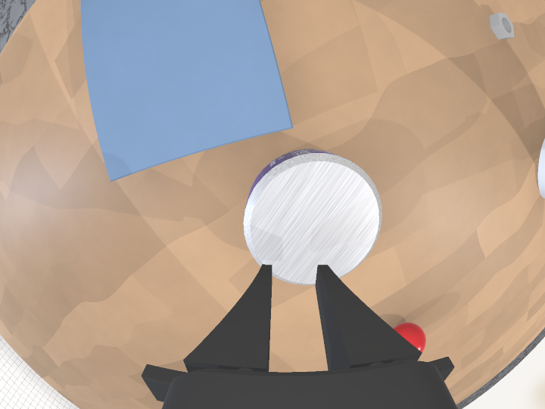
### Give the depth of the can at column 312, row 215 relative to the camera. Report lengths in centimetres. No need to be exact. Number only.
14

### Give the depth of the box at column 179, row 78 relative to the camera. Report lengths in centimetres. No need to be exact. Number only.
11

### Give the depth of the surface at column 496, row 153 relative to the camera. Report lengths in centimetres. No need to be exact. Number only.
16

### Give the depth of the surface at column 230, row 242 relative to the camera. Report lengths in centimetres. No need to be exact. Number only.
18

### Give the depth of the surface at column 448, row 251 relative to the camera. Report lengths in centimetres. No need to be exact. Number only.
19

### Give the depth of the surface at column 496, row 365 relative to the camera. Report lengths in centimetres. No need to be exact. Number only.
30

